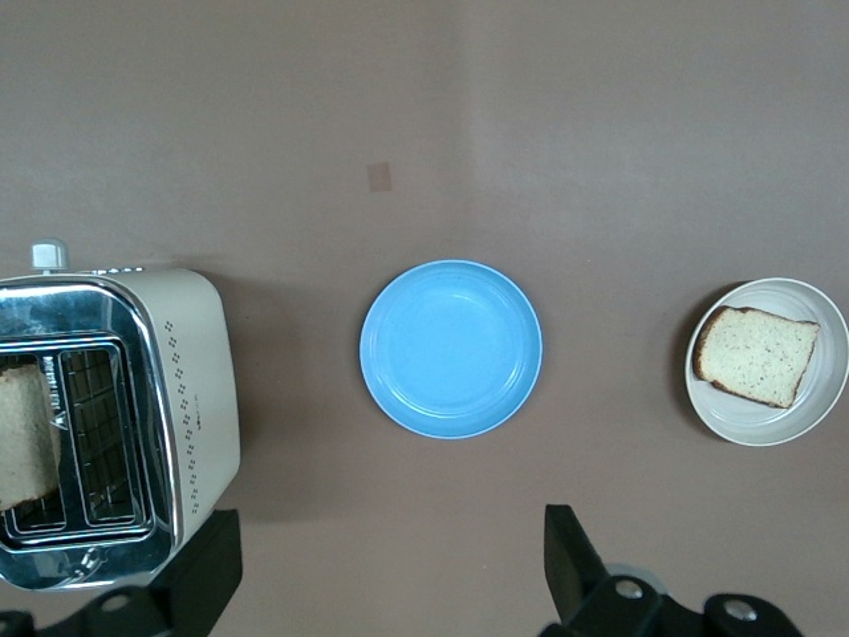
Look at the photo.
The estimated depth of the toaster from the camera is 38.2 centimeters.
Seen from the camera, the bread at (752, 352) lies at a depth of 58.5 centimeters.
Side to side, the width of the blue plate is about 20.0 centimeters.
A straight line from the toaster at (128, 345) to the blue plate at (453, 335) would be 31.7 centimeters long.
